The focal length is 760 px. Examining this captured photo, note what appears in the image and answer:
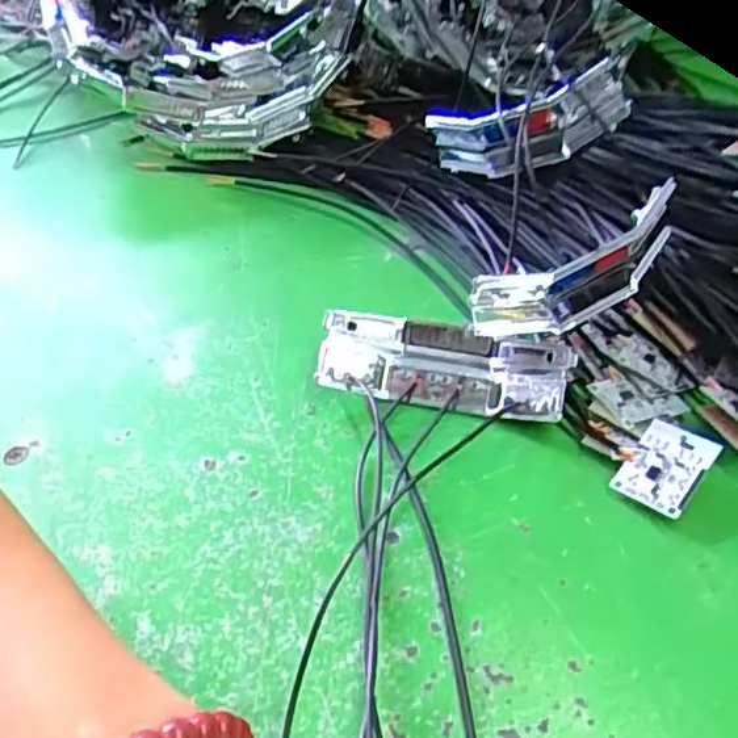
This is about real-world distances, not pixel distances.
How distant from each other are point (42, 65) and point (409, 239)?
12.98 inches

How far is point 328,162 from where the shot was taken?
417mm

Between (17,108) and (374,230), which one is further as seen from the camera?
(17,108)

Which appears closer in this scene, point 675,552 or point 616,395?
point 675,552

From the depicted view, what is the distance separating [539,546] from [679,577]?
0.045 metres

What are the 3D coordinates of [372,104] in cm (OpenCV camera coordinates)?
(0.2, -16.2, 46.8)

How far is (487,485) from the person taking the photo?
10.91 inches

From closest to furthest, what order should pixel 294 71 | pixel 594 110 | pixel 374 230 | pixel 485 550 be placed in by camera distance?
1. pixel 485 550
2. pixel 594 110
3. pixel 374 230
4. pixel 294 71

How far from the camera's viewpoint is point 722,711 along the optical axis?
21.7 cm

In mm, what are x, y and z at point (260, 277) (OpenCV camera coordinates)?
(-53, -45, 374)

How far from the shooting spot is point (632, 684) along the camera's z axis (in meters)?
0.222

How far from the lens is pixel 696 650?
0.755 ft

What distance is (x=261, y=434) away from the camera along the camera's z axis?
0.300m

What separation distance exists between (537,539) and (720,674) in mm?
66

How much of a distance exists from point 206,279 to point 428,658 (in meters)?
0.219

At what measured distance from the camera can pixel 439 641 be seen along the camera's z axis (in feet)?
0.771

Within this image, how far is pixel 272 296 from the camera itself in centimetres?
36.1

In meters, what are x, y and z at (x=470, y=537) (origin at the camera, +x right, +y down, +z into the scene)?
(0.035, 0.057, 0.260)

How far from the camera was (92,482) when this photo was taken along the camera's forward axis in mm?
288

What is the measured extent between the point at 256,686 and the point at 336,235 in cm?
23.0

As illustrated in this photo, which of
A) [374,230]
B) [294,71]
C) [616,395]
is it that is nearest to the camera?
[616,395]

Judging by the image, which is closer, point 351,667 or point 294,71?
point 351,667

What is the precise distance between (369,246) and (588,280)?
0.399 ft
